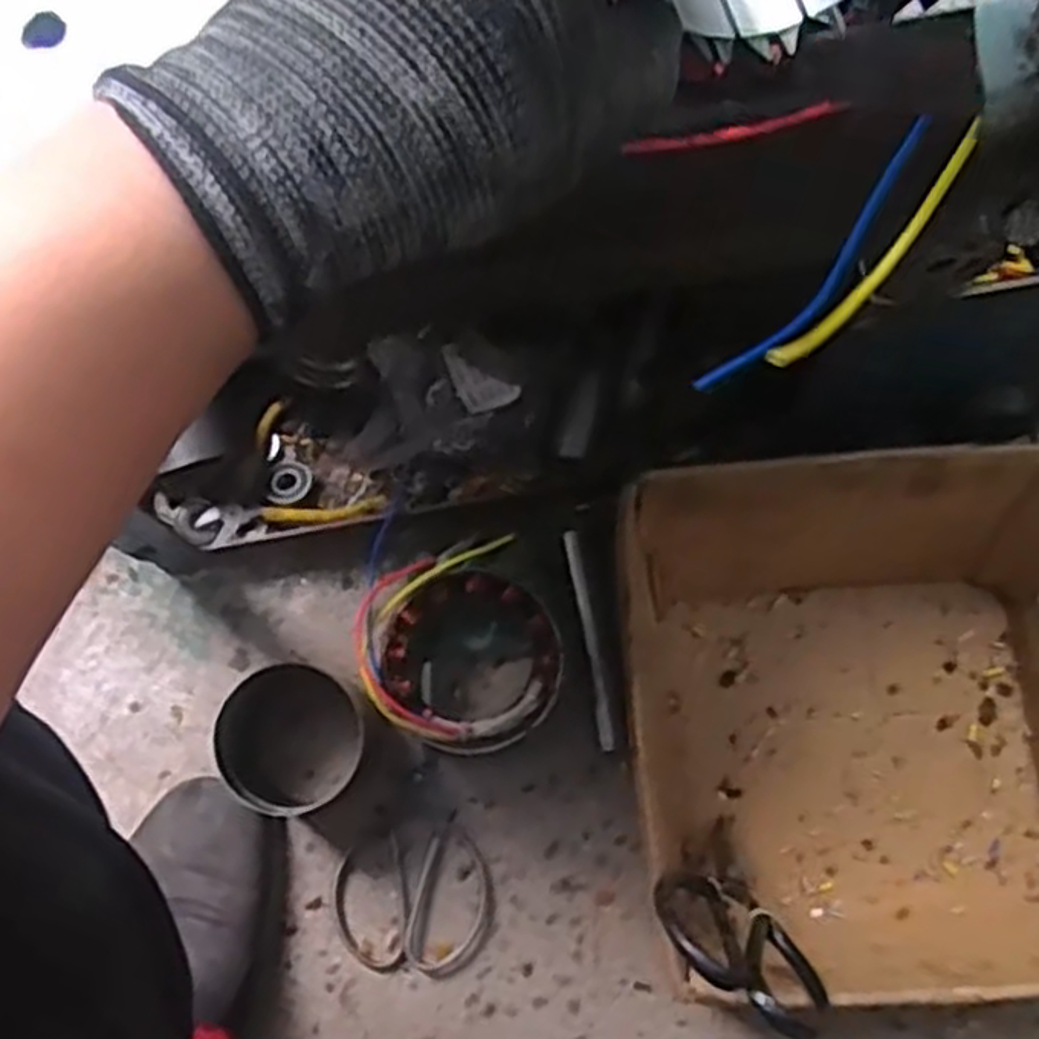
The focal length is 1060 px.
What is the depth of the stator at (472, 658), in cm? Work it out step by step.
Edges: (465, 542), (464, 755)
True size: about 14.1 cm
Apparent size = sqrt((465 - 464)^2 + (755 - 542)^2) = 213 px
Depth = focal length * true size / apparent size = 1060 * 14.1 / 213 = 70.2 cm
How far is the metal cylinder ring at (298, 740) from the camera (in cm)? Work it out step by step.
Edges: (288, 662), (288, 818)
True size: about 10.1 cm
Apparent size = 818 - 662 = 156 px
Depth = focal length * true size / apparent size = 1060 * 10.1 / 156 = 68.6 cm
